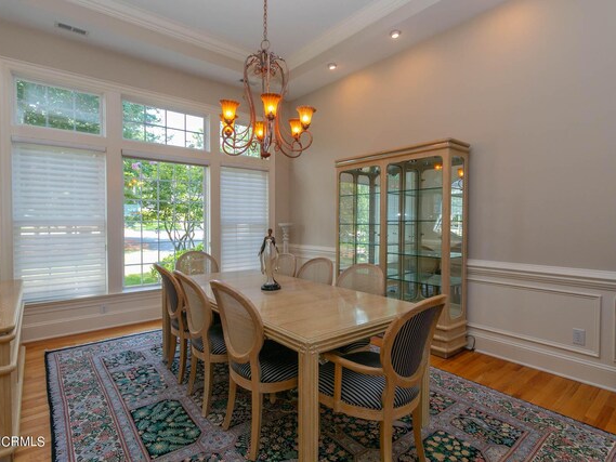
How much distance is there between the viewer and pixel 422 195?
11.4ft

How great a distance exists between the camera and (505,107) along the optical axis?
10.1 ft

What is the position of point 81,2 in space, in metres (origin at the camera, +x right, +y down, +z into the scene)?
(-2.24, -2.26, 3.16)

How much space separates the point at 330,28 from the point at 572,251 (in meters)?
3.33

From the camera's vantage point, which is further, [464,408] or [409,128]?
[409,128]

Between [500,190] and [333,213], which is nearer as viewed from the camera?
[500,190]

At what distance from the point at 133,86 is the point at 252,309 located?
3.67m

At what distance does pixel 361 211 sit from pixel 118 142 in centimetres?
302

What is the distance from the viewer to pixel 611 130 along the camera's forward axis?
101 inches

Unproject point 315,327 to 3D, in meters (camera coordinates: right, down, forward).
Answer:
(0.04, 0.49, 1.67)

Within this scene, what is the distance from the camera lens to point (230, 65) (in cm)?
424

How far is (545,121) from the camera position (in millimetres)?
2850

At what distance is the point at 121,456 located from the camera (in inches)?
68.1

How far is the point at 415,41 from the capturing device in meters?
3.65

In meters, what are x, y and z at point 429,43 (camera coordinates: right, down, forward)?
(1.30, -2.02, 3.59)

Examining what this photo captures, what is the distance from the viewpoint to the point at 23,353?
293 cm

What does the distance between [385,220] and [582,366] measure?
2021 millimetres

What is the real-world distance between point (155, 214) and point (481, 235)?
3818 millimetres

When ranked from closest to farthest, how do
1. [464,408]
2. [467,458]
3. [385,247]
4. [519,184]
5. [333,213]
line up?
[467,458] < [464,408] < [519,184] < [385,247] < [333,213]

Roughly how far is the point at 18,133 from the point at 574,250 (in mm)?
5237

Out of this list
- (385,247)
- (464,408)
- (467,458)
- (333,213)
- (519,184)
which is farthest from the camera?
(333,213)

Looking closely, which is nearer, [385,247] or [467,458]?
[467,458]

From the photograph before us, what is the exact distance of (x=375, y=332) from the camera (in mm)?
1794
